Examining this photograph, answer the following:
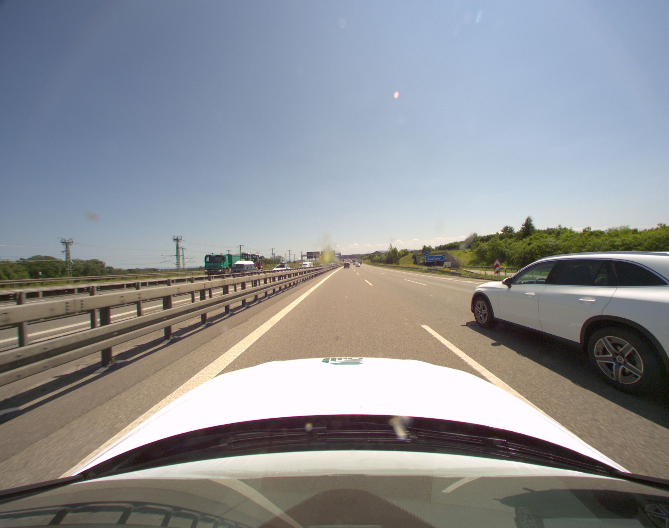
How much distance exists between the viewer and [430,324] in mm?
6100

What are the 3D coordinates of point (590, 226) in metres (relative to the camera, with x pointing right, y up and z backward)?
(39.64, 5.65, -39.46)

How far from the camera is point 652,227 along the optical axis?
27336 mm

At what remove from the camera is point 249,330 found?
5.73m

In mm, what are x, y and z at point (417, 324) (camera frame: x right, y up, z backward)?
(1894, -1497, -6077)

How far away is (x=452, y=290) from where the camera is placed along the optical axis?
1347cm

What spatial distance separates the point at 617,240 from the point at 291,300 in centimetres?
3477

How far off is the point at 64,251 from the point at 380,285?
9239cm

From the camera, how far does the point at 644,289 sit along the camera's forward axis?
9.31 feet

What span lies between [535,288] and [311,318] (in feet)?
16.6

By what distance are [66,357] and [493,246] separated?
66.3 metres

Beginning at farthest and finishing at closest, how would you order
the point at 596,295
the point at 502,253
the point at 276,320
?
the point at 502,253 > the point at 276,320 > the point at 596,295

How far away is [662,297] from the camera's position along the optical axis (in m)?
2.59

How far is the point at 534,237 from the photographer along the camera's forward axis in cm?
4585

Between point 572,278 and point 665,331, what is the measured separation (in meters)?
1.40

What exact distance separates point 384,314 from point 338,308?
178 centimetres

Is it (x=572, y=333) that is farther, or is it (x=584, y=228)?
(x=584, y=228)

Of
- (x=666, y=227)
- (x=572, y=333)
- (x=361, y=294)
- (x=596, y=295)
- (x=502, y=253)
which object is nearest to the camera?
(x=596, y=295)

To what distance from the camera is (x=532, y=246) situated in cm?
4248

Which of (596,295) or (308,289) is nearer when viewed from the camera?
(596,295)

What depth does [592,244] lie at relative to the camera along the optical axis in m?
30.2

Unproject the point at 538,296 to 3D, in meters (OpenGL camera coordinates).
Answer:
(3.32, -0.56, -4.17)

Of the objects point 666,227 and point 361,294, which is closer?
point 361,294
